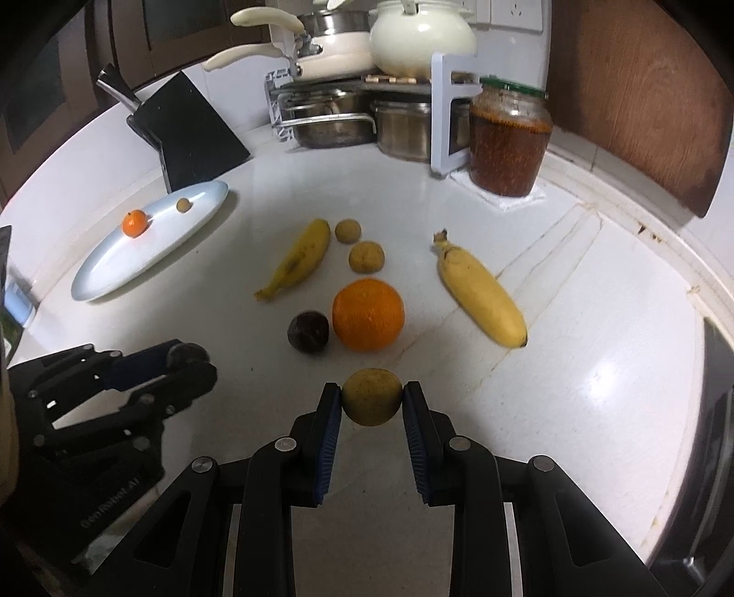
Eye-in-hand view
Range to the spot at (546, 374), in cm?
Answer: Roughly 16 cm.
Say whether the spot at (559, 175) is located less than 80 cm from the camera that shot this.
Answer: Yes.
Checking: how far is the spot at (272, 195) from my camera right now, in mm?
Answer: Roughly 339 mm.
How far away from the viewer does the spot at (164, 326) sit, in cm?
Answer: Roughly 21 cm.
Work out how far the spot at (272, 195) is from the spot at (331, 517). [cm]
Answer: Roughly 36 cm.
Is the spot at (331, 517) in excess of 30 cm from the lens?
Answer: No.
